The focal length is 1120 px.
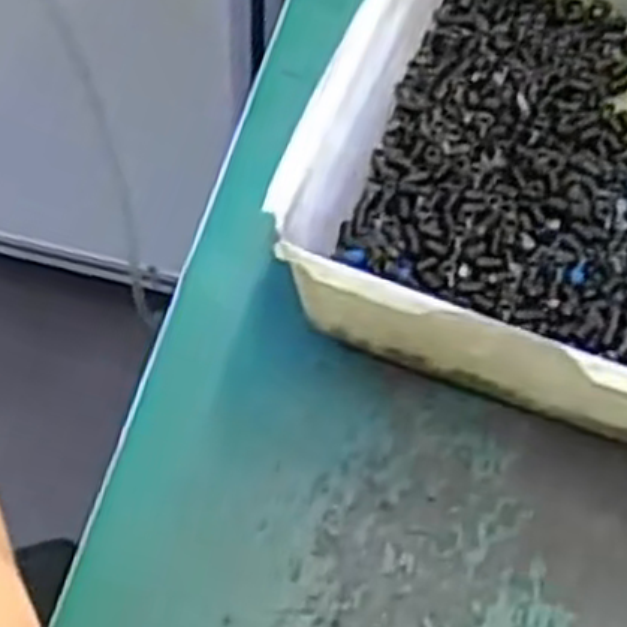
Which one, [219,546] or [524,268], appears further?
[524,268]

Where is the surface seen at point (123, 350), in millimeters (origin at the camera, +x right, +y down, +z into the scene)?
(-195, 38, 1145)

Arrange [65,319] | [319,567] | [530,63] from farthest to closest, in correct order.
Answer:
[65,319]
[530,63]
[319,567]

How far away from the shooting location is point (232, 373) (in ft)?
1.127

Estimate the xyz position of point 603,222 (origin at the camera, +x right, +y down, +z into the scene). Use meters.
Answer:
(0.094, -0.030, 0.364)

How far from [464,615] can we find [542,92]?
0.607ft

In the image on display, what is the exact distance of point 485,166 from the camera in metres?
0.372

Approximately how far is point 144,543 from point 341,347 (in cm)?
8.5

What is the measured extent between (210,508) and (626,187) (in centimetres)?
17.3

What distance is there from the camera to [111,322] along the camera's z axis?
114.6cm

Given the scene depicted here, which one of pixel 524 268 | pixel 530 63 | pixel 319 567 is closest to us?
pixel 319 567

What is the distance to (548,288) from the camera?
1.136 feet

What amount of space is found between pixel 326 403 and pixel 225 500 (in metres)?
0.043

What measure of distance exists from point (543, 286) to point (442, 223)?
40 millimetres

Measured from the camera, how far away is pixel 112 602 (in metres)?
0.303

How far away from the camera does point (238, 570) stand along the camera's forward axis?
31.0 cm

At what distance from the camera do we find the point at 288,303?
1.166ft

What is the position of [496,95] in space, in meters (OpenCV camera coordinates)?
(0.063, -0.075, 0.385)

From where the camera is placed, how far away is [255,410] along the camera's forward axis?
0.337 metres

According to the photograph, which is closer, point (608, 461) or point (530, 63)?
point (608, 461)

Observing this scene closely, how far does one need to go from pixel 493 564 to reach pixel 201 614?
0.266 ft

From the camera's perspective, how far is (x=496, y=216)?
36.1 centimetres
